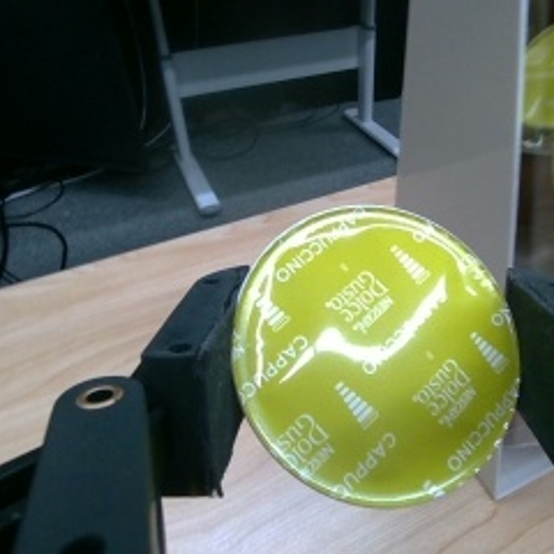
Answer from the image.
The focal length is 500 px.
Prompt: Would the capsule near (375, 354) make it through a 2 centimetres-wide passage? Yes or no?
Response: No

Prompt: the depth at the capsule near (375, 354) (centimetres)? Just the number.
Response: 7.5

